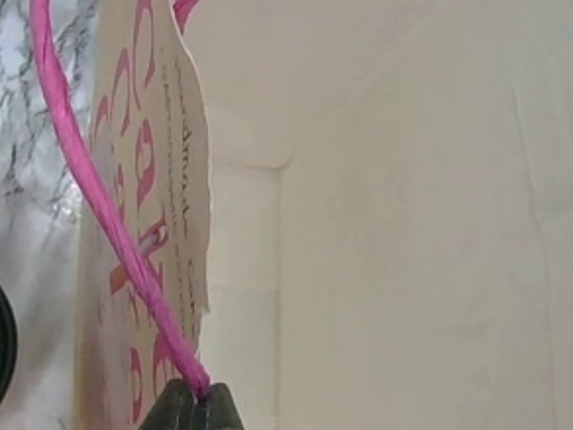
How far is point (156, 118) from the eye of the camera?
177 mm

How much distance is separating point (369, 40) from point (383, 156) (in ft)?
0.153

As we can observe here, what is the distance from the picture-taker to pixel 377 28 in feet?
1.019

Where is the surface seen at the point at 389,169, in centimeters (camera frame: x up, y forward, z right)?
(1.8, 32.4, 4.2)

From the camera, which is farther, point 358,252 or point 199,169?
point 358,252

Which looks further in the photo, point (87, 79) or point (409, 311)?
point (87, 79)

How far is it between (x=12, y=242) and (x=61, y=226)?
0.026 meters

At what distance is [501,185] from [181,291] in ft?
0.485

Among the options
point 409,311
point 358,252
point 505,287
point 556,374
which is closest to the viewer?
point 556,374

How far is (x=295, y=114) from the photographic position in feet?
1.224

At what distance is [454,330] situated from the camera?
0.278m

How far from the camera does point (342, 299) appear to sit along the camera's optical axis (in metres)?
0.350

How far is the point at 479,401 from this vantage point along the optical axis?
260 millimetres

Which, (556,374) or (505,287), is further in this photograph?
(505,287)

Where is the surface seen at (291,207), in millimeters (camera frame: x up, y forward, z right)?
(3, 403, 2)

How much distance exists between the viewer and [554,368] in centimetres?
23.5

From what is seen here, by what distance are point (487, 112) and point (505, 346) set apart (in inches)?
3.14

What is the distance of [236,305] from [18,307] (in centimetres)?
11.2

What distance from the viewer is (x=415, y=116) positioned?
309mm

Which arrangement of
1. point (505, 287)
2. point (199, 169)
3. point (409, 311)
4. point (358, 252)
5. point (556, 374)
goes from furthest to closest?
point (358, 252) → point (409, 311) → point (505, 287) → point (556, 374) → point (199, 169)

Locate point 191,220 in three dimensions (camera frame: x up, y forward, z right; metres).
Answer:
(-0.001, 0.151, -0.019)

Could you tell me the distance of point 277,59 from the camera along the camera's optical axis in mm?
339

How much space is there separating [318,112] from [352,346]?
0.360 ft
